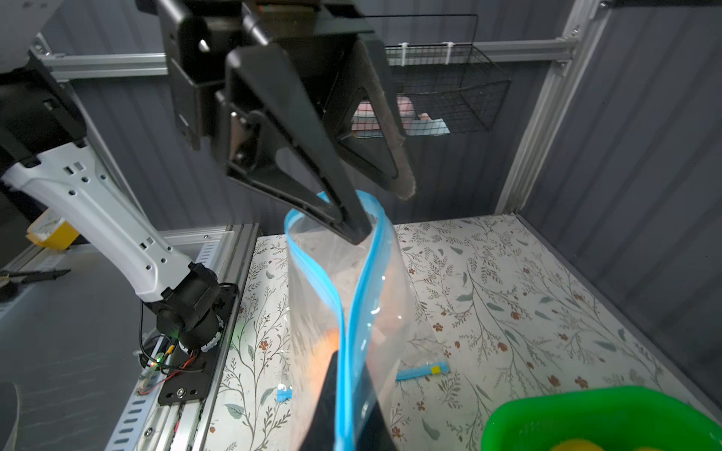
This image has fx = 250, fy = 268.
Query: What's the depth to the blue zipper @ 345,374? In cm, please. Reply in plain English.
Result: From the viewpoint of this photo, the blue zipper @ 345,374 is 7.7 cm away.
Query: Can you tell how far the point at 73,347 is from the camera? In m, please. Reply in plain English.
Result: The z-distance from the camera to the point at 73,347 is 0.447 m.
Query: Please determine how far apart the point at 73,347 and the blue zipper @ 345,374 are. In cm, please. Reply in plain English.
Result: The estimated distance from the blue zipper @ 345,374 to the point at 73,347 is 63.4 cm.
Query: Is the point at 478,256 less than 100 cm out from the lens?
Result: Yes.
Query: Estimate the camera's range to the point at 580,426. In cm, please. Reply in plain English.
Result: Along the camera's viewing axis, the point at 580,426 is 29.1 cm out.
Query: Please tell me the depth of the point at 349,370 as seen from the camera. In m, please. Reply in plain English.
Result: The point at 349,370 is at a depth of 0.079 m.
